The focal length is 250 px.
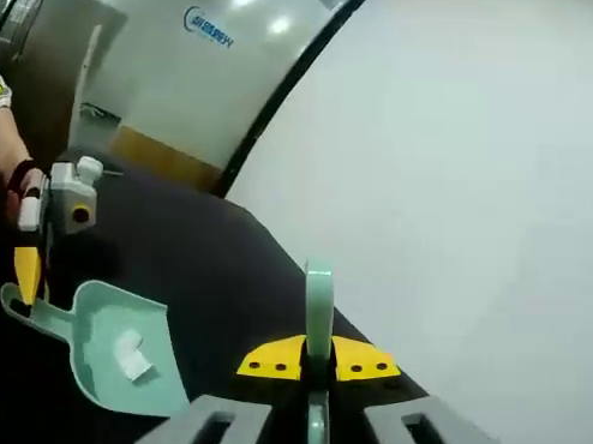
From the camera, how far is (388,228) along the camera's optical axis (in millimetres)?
575

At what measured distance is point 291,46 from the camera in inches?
36.64

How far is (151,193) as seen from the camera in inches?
22.73

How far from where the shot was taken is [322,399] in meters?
0.100

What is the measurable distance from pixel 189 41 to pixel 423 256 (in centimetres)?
105.2

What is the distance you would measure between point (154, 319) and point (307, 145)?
0.723m

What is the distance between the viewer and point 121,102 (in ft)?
2.372

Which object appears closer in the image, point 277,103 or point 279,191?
point 279,191

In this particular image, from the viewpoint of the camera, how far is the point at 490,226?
1.342 ft

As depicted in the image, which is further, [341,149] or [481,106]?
[341,149]

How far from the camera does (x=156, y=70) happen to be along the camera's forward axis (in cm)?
72.6

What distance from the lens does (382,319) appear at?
1.726 feet

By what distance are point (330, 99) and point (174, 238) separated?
69.7 centimetres

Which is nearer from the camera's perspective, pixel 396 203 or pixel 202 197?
pixel 396 203

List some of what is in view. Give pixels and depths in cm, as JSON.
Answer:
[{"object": "small blue logo", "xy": [207, 27], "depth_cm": 71.5}, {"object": "white scrap", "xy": [132, 358], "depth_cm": 19.7}]

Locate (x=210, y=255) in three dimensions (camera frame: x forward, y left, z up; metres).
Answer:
(0.505, 0.179, -0.068)

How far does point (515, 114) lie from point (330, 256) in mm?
615

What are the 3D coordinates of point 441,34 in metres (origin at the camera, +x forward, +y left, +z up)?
(0.568, -0.463, 0.634)
